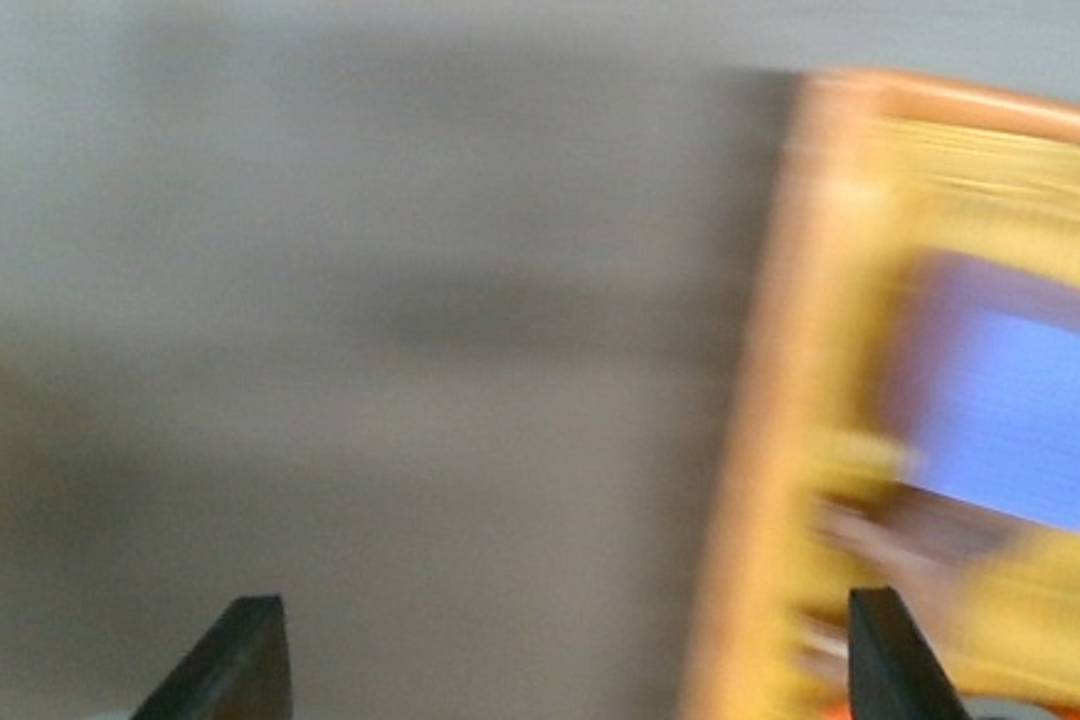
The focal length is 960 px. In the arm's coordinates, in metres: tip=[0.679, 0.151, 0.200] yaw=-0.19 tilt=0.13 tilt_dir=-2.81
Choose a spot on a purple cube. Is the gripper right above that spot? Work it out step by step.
Purple cube: pixel (1041, 410)
Where the gripper would land: (660, 326)
Gap right in the picture ≈ 0.117 m
Gap up in the picture ≈ -0.008 m
Picture right, in the arm's axes = (cos(yaw), sin(yaw)) = (cos(-0.19), sin(-0.19)) = (0.982, -0.189)
Picture up, in the arm's axes = (-sin(yaw), cos(yaw)) = (0.189, 0.982)
Move = gap right · picture right + gap up · picture up = 0.117 · (0.982, -0.189) + (-0.008) · (0.189, 0.982) = (0.113, -0.030) m
Goal = tip + move = (0.679, 0.151) + (0.113, -0.030) = (0.792, 0.121) m
Length of the move = √(0.113² + (-0.030)²) = 0.117 m
Lined up (within 0.02 m)? 0.117 ≥ 0.02, so no
